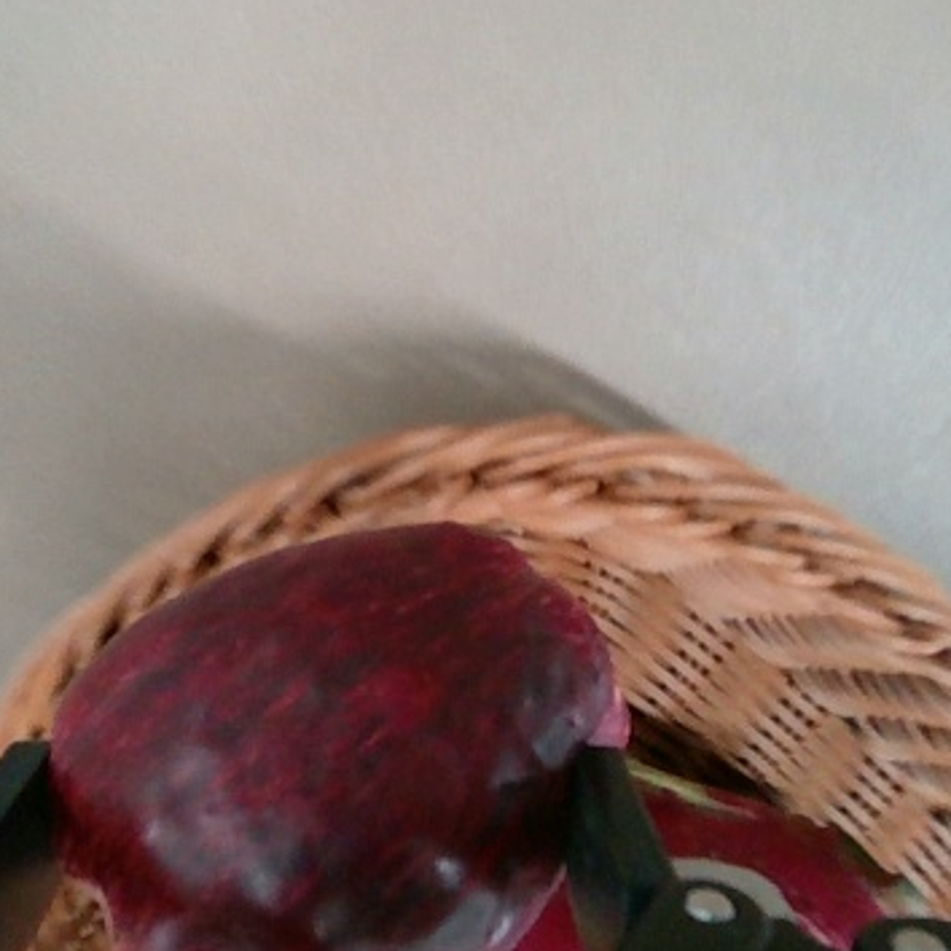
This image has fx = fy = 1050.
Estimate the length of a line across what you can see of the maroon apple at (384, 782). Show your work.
Real span: about 7.4 cm
Opposite edges: (111, 919), (609, 670)
Span in the image = sqrt((609 - 111)^2 + (919 - 670)^2) = 557 px
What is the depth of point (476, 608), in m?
0.142
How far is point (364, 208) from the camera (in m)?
0.255
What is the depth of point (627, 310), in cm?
26.2
